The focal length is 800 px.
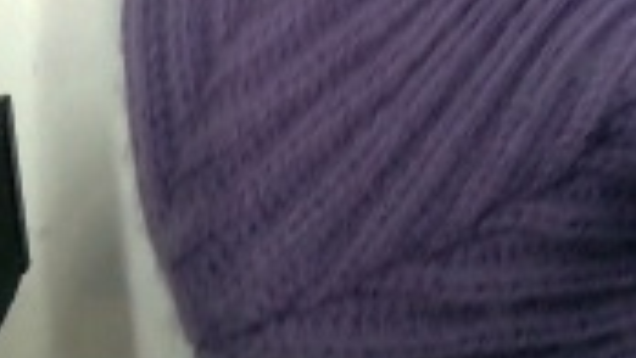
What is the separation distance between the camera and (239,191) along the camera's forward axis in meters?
0.126

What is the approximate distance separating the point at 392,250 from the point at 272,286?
0.064 ft

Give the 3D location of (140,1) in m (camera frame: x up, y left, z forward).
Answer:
(0.030, 0.030, 0.132)

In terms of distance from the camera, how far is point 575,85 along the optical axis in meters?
0.133

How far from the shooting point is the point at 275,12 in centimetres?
13.3

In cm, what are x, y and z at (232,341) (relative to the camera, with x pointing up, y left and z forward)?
(-2.4, 1.3, 12.2)

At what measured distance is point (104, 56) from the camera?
13.1 centimetres

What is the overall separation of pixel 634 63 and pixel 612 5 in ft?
0.036

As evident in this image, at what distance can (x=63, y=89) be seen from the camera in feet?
0.424

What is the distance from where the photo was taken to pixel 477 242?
0.129m

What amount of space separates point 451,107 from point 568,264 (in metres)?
0.031

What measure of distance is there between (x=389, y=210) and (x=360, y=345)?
0.069 feet

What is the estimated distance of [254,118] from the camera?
12.8cm

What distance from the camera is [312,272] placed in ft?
0.407

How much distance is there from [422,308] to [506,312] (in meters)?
0.013

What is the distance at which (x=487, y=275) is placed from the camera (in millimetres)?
128

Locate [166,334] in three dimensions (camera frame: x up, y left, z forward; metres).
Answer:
(-0.024, 0.024, 0.124)

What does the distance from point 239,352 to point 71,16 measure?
0.205ft
